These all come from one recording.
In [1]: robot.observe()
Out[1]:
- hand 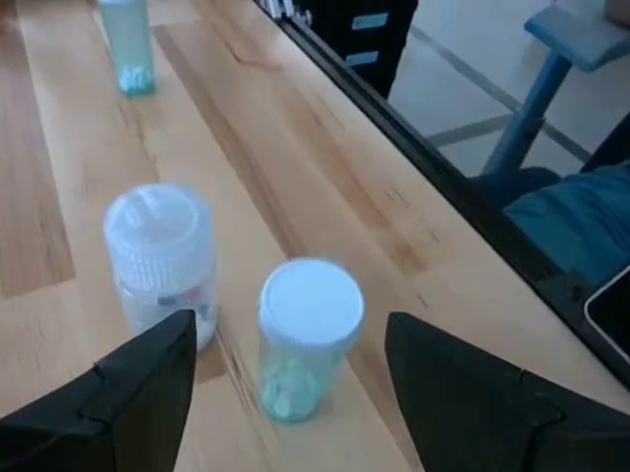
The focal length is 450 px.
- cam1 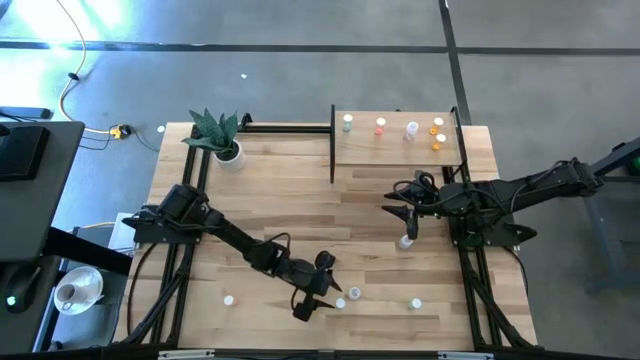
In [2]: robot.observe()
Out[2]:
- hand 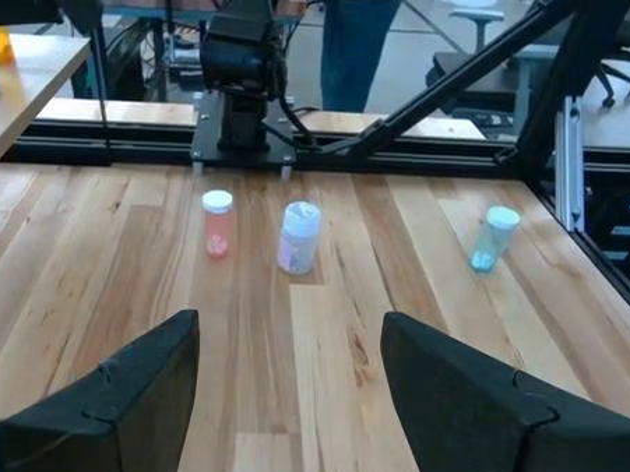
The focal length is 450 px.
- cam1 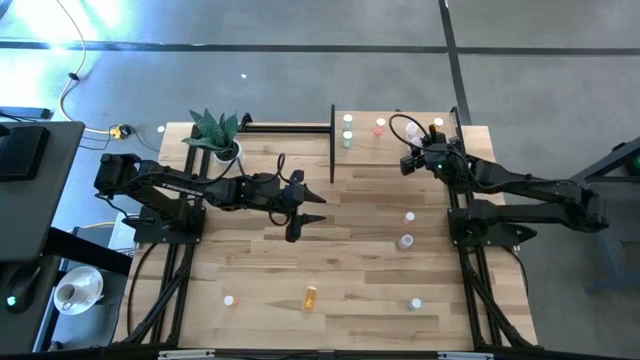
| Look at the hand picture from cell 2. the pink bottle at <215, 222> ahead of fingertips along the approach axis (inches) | 11.5 |
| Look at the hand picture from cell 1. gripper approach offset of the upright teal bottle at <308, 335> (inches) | 0.2 |
